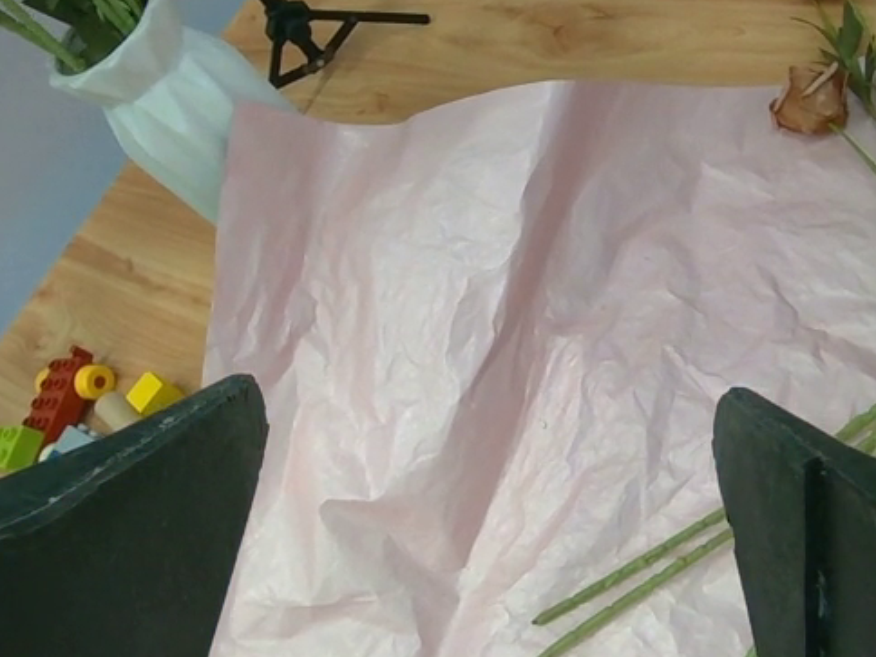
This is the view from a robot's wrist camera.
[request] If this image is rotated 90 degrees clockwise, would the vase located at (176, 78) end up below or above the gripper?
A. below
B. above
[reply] B
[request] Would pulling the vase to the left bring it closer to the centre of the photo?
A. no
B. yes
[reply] A
